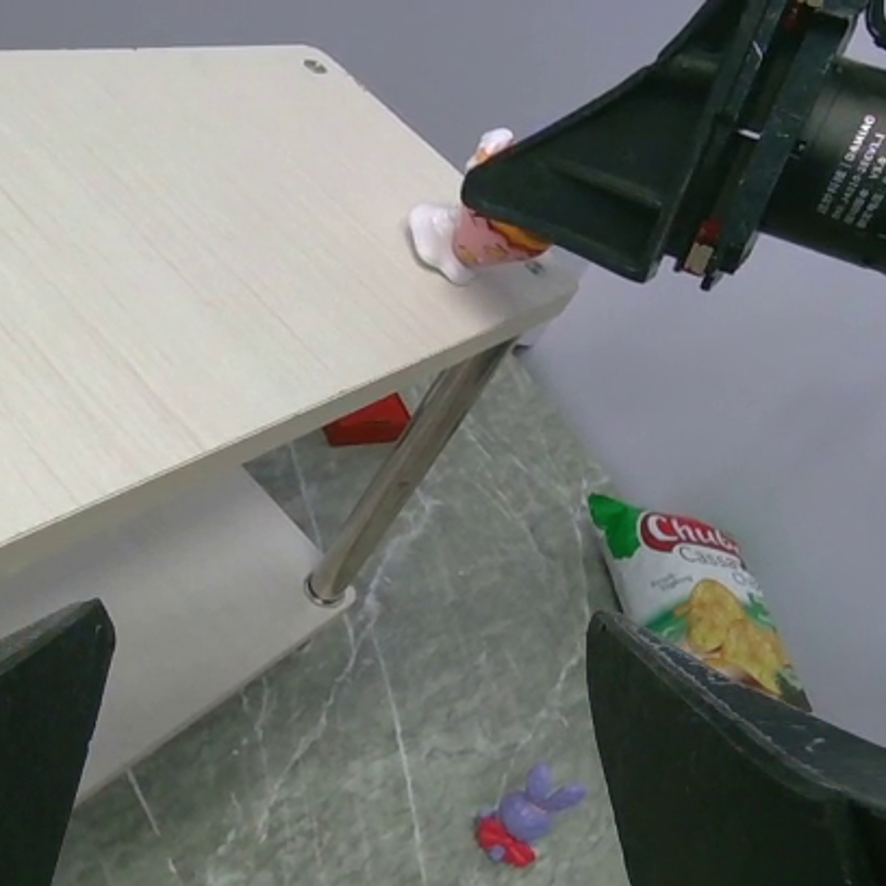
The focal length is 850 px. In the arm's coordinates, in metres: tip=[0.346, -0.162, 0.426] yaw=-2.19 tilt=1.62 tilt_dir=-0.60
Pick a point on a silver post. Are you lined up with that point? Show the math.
Silver post: at (454, 391)
Going straight down, the gripper lands at: (242, 778)
Offset right in the image: about 0.100 m
Offset up in the image: about 0.266 m
Image right, in the arm's axes = (cos(yaw), sin(yaw)) = (cos(-2.19), sin(-2.19)) = (-0.580, -0.814)
Image up, in the arm's axes = (-sin(yaw), cos(yaw)) = (0.814, -0.580)
Move = offset right * image right + offset up * image up = 0.100 * (-0.580, -0.814) + 0.266 * (0.814, -0.580) = (0.159, -0.236) m
Target = tip + move = (0.346, -0.162) + (0.159, -0.236) = (0.505, -0.398) m
Distance to move = sqrt(0.159^2 + (-0.236)^2) = 0.285 m
Lined up (within 0.02 m)? 0.285 >= 0.02, so no
